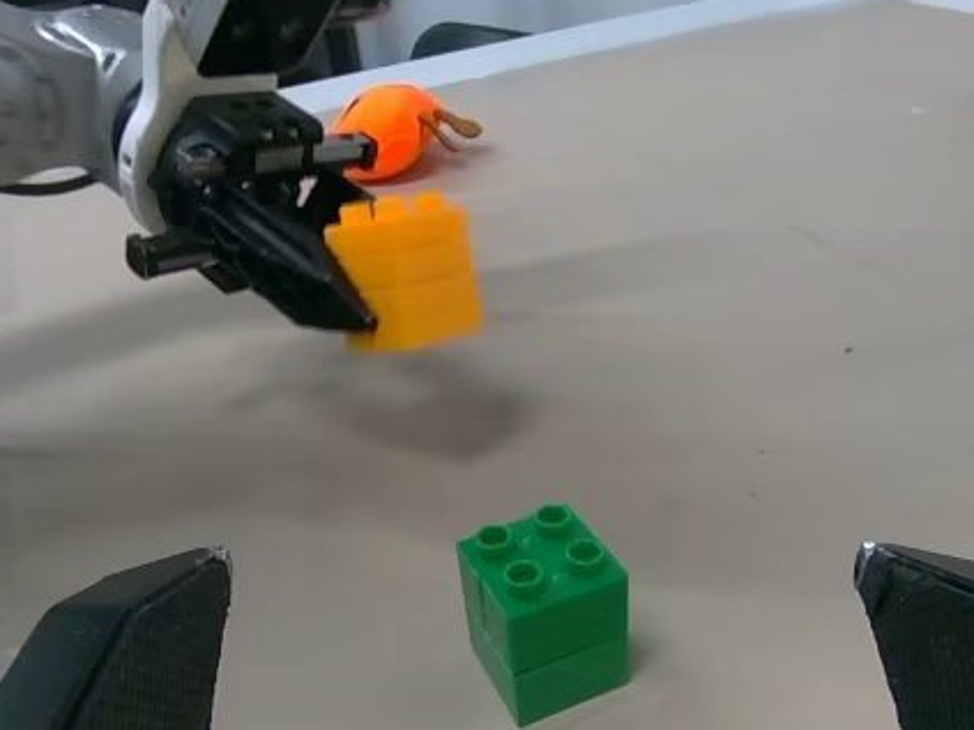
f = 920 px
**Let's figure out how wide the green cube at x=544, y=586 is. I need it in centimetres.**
~3.8 cm

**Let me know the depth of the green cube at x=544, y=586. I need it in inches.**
~7.9 in

